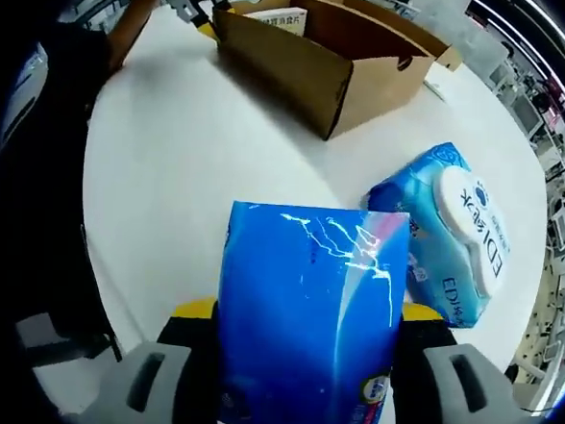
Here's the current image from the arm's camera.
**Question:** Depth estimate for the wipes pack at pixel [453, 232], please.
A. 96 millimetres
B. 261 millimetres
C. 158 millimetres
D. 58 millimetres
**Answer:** A.

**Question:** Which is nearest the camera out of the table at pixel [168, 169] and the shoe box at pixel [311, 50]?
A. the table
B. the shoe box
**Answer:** B.

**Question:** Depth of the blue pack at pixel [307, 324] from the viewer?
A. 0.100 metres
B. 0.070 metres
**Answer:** B.

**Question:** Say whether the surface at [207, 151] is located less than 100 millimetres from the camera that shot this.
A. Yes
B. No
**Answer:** B.

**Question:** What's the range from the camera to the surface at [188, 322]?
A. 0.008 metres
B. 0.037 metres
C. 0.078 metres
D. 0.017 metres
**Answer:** C.

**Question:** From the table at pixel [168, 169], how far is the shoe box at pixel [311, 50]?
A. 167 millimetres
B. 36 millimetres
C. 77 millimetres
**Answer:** A.

